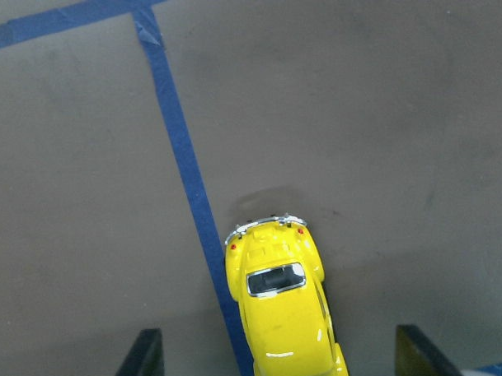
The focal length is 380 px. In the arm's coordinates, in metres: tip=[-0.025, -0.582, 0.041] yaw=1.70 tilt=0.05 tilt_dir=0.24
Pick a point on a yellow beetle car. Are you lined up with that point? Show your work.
Yellow beetle car: pixel (283, 317)
Spot straight below the gripper: (275, 332)
Offset right in the image: about 0.004 m
Offset up in the image: about 0.006 m
Image right, in the arm's axes = (cos(yaw), sin(yaw)) = (cos(1.70), sin(1.70)) = (-0.129, 0.992)
Image up, in the arm's axes = (-sin(yaw), cos(yaw)) = (-0.992, -0.129)
Move = offset right * image right + offset up * image up = 0.004 * (-0.129, 0.992) + 0.006 * (-0.992, -0.129) = (-0.006, 0.003) m
New position = tip + move = (-0.025, -0.582) + (-0.006, 0.003) = (-0.031, -0.579) m
Length of the move = sqrt((-0.006)^2 + 0.003^2) = 0.007 m
Lined up (within 0.02 m)? 0.007 < 0.02, so yes
